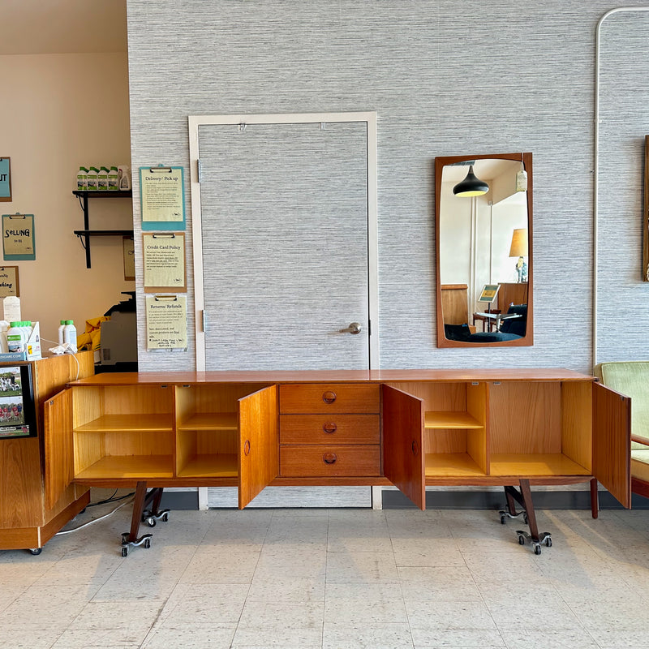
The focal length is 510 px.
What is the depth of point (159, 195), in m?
3.02
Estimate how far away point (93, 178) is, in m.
3.88
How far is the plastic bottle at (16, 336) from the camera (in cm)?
252.2
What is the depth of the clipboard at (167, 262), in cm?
304.9
